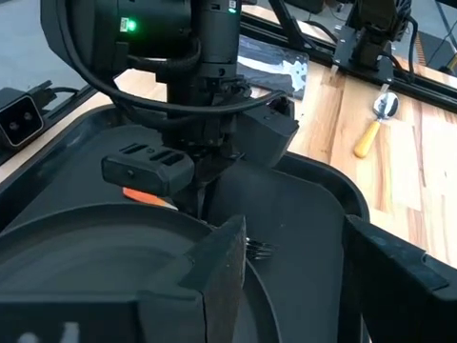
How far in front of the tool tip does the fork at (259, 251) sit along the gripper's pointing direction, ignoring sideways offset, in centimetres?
Approx. 17 centimetres.

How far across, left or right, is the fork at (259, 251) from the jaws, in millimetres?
About 21 millimetres left, I think.

